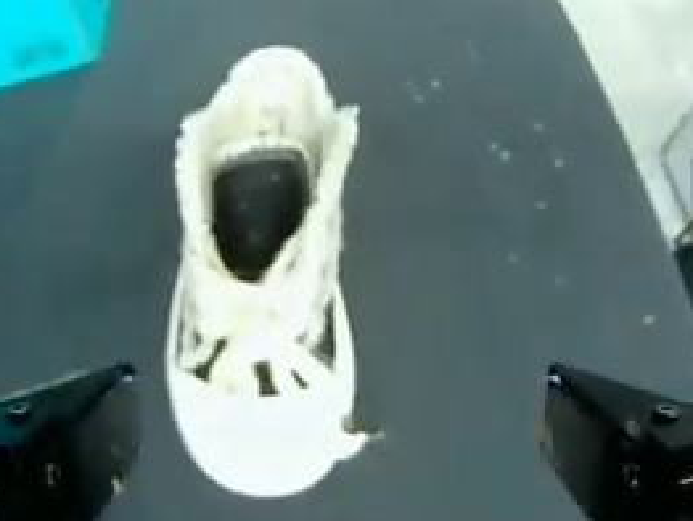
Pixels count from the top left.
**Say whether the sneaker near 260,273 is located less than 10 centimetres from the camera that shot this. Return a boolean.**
false

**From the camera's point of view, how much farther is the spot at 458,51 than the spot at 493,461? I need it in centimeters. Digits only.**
11.5

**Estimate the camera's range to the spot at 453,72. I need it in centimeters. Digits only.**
39.6

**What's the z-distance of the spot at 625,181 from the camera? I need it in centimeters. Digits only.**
35.6

